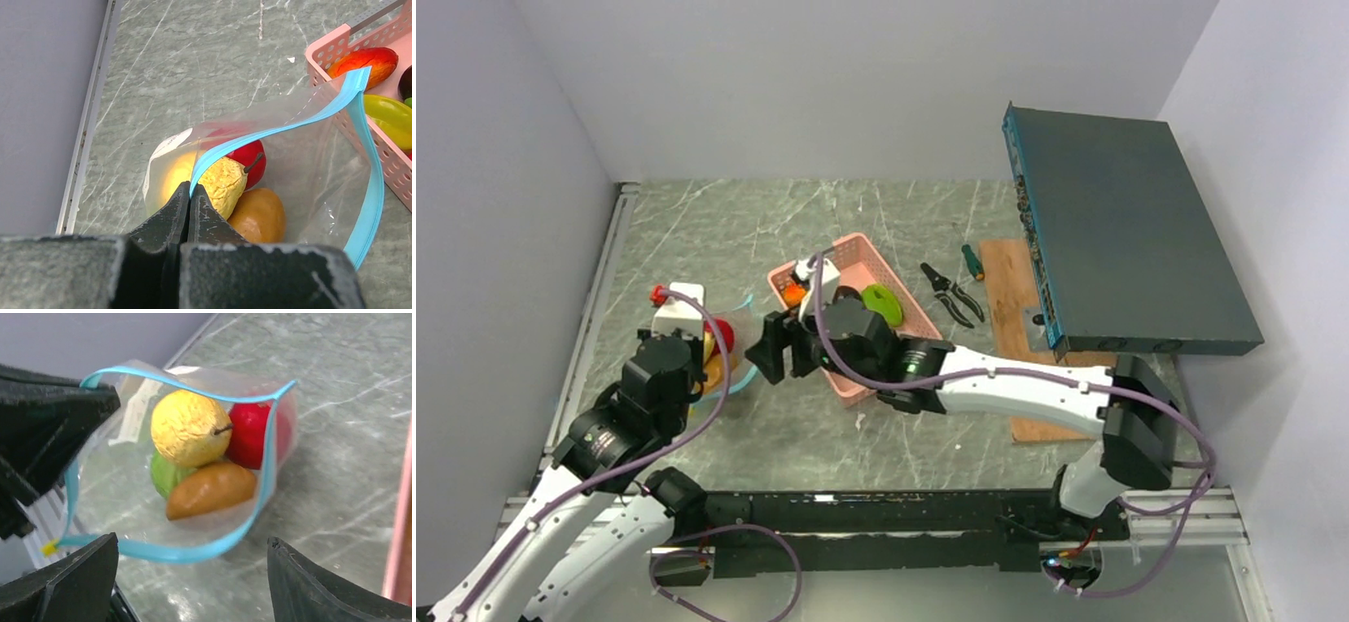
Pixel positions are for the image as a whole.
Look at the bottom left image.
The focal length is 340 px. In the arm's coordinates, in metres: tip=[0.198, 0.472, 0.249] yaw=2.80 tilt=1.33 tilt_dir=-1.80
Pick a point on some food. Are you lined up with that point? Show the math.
Food: pixel (190, 428)
Going straight down, the gripper lands at: (301, 608)
Gap right in the picture ≈ -0.042 m
Gap up in the picture ≈ 0.125 m
Picture right, in the arm's axes = (cos(yaw), sin(yaw)) = (cos(2.80), sin(2.80)) = (-0.942, 0.335)
Picture up, in the arm's axes = (-sin(yaw), cos(yaw)) = (-0.335, -0.942)
Move = gap right * picture right + gap up * picture up = -0.042 * (-0.942, 0.335) + 0.125 * (-0.335, -0.942) = (-0.002, -0.132) m
Goal = tip + move = (0.198, 0.472) + (-0.002, -0.132) = (0.196, 0.340) m
Length of the move = sqrt((-0.002)^2 + (-0.132)^2) = 0.132 m
Lined up (within 0.02 m)? 0.132 >= 0.02, so no
